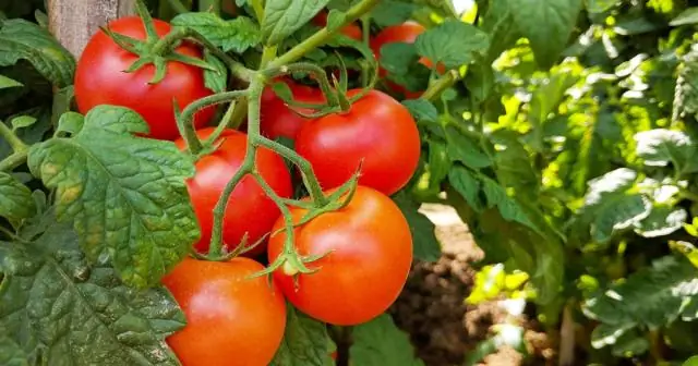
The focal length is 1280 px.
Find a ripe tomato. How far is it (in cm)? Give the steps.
Position in the image: (349, 260)
Opposite edges: (297, 307), (401, 212)
Apparent size = √((401 − 297)² + (307 − 212)²) = 141 px
Actual size ≈ 6.8 cm
Distance from the camera = focal length × actual size / apparent size = 1280 × 6.8 / 141 = 61.7 cm
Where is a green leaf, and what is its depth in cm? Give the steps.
Position in the image: (122, 193)
Opposite edges: (76, 134), (175, 263)
Apparent size = √((175 − 76)² + (263 − 134)²) = 163 px
Actual size ≈ 7.3 cm
Distance from the camera = focal length × actual size / apparent size = 1280 × 7.3 / 163 = 57.3 cm
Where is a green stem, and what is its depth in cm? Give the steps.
Position in the image: (202, 40)
Opposite edges: (165, 36), (253, 71)
Apparent size = √((253 − 165)² + (71 − 36)²) = 95 px
Actual size ≈ 4.8 cm
Distance from the camera = focal length × actual size / apparent size = 1280 × 4.8 / 95 = 64.7 cm
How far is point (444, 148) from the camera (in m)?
0.807
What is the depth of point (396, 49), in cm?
79.8
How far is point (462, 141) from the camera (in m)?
0.855
